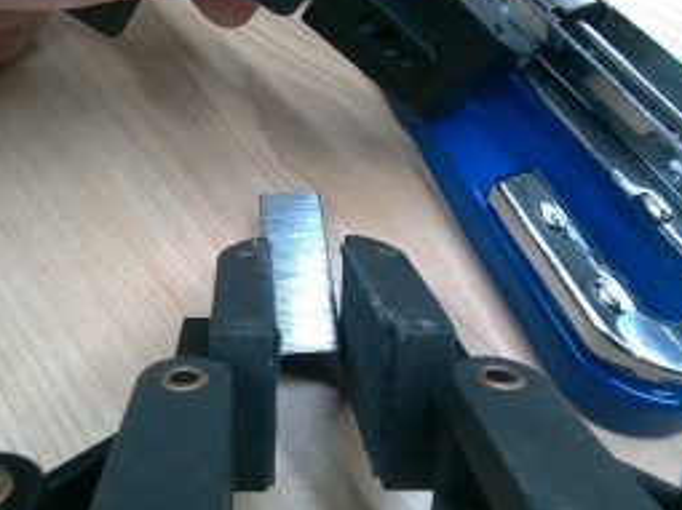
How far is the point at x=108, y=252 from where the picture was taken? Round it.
0.12 m
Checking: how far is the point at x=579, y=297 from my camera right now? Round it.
0.10 m
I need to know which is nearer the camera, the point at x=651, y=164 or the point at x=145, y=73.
the point at x=651, y=164
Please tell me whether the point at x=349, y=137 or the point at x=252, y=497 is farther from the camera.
the point at x=349, y=137
